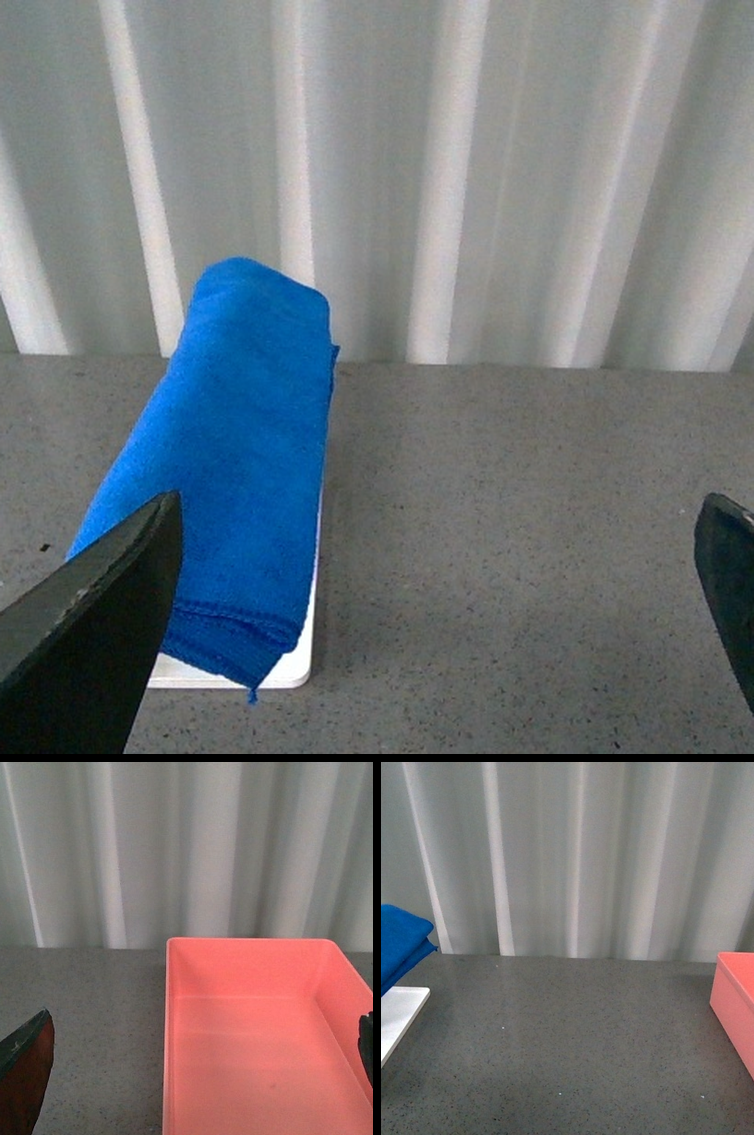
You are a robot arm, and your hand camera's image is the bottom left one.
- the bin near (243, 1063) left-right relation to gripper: Right
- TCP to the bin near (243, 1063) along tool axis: 25 cm
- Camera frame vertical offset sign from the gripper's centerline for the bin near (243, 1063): Down
